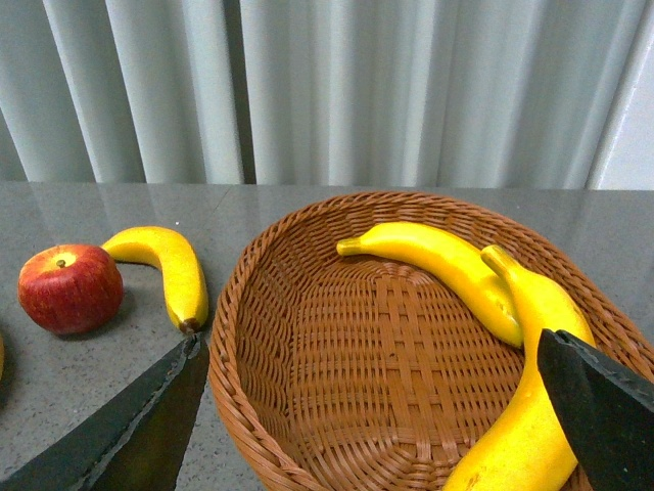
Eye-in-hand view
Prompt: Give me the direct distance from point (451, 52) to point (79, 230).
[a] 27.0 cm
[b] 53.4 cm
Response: [b]

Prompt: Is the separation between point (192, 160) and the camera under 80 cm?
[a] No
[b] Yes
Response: [b]

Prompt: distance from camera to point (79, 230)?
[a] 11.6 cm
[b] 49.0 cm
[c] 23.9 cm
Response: [b]

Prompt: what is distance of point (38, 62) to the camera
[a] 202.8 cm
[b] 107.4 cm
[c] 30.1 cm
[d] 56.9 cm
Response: [d]

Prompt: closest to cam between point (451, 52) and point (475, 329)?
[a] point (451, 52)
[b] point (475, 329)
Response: [b]

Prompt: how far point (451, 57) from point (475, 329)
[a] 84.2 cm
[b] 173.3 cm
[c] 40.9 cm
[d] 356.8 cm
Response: [c]

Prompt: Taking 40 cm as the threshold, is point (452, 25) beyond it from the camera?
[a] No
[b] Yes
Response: [b]

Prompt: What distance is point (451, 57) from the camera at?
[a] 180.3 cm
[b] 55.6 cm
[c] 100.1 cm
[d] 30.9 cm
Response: [b]

